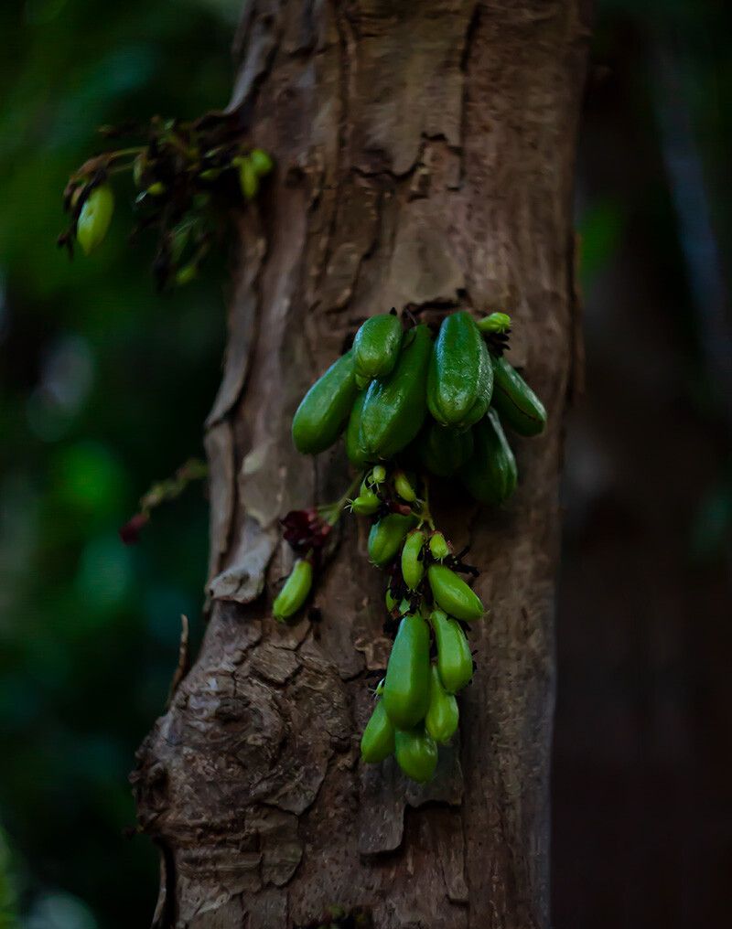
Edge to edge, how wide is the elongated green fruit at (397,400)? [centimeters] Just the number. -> 2.8
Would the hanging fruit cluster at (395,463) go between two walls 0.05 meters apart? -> No
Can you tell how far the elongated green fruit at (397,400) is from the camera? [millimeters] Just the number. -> 645
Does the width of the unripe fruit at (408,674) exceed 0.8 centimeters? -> Yes
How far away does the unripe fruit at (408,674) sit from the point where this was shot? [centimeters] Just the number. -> 62.2
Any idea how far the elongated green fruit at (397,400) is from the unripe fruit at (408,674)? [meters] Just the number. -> 0.120
